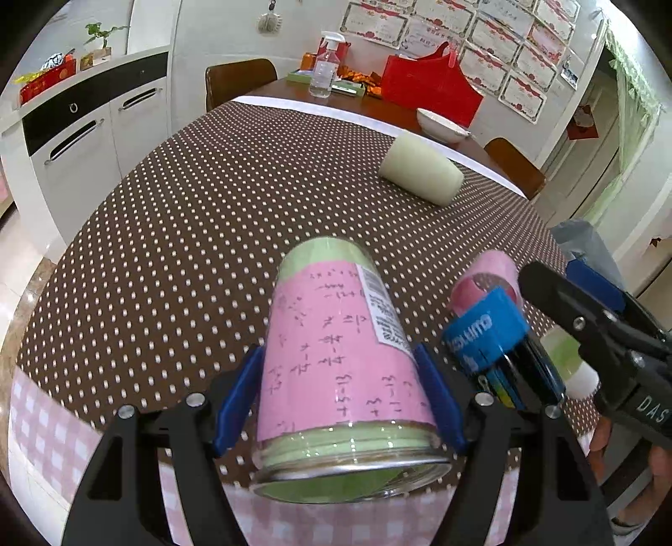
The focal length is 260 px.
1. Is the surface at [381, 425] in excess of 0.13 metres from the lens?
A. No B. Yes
A
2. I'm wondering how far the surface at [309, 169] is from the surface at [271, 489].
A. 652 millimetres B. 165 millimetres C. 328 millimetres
C
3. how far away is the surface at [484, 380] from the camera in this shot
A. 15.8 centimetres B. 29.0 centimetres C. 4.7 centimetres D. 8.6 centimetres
A
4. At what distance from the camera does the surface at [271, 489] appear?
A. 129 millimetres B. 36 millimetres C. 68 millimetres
C
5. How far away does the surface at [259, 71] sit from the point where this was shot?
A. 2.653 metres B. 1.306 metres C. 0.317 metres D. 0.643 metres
D
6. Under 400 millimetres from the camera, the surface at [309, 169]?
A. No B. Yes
B
